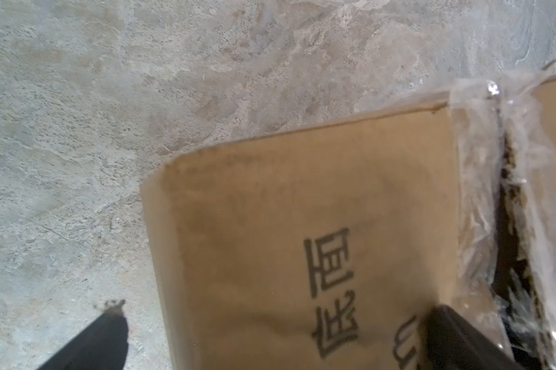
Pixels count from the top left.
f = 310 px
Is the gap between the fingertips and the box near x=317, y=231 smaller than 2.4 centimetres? no
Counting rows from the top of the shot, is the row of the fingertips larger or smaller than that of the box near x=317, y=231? larger
